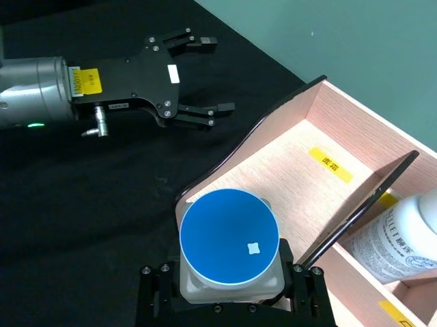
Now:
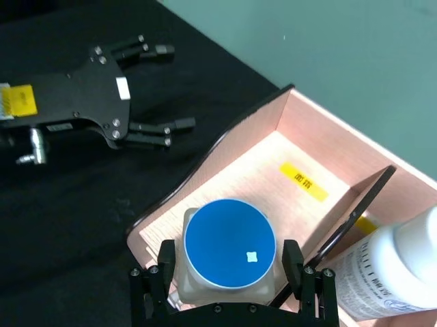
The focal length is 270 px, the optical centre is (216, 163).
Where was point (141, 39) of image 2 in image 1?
[188, 31]
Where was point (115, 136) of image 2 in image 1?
[166, 115]
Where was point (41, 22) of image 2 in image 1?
[82, 14]
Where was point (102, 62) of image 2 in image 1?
[155, 50]
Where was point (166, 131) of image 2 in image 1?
[210, 113]
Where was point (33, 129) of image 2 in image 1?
[97, 107]
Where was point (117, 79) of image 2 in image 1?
[168, 65]
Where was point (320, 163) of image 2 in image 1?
[346, 149]
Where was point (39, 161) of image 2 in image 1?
[103, 133]
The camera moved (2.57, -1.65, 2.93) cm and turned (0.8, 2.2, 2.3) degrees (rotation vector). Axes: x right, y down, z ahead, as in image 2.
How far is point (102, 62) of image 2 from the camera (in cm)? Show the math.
In image 1: (155, 50)
Lens distortion: small
With the camera's turn undone = (155, 50) rotated by (-0.8, -2.2, -2.3) degrees = (140, 56)
Parallax in x = 140 − 102 = 38 px
Pixels from centre = 140 − 216 = -76 px
Depth = (focal length × move right − pixels from centre × move ahead) / parallax = (270 × 2.57 − (-76) × 2.93) / 38 = (693.9 − (-222.68)) / 38 = 916.58 / 38 = 24.1 cm
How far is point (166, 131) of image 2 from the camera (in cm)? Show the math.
In image 1: (210, 113)
Lens distortion: small
With the camera's turn undone = (210, 113) rotated by (-0.8, -2.2, -2.3) degrees = (198, 117)
Parallax in x = 198 − 166 = 32 px
Pixels from centre = 198 − 216 = -18 px
Depth = (focal length × move right − pixels from centre × move ahead) / parallax = (270 × 2.57 − (-18) × 2.93) / 32 = (693.9 − (-52.74)) / 32 = 746.64 / 32 = 23.3 cm
